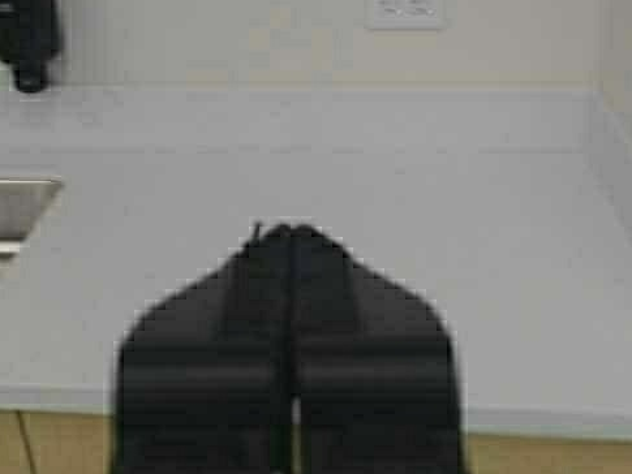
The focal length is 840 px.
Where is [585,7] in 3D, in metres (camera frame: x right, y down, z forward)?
(0.365, -0.312, 1.111)

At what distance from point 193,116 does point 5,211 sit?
307 millimetres

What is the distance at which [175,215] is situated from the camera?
1078mm

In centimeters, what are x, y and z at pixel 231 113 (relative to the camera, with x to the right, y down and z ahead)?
(-12.6, -18.3, 123.8)

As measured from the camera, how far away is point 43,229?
1.059 metres

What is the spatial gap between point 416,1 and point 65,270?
1.917ft

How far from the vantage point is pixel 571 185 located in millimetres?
1106

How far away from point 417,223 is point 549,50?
13.20 inches

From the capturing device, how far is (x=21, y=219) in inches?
48.40

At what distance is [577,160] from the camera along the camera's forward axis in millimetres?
1166

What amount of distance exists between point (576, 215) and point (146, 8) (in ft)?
2.147

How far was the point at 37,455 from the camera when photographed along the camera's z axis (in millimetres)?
866

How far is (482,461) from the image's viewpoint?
2.631 ft

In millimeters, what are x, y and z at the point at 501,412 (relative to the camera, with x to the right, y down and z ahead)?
(165, 157, 751)

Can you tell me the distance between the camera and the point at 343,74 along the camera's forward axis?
1198 mm

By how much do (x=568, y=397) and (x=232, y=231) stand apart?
46.2 cm

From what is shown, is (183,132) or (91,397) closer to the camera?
(91,397)

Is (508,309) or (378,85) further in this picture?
(378,85)

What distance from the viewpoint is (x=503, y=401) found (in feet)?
2.476

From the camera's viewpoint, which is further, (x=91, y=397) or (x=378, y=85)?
(x=378, y=85)

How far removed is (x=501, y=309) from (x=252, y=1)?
571mm
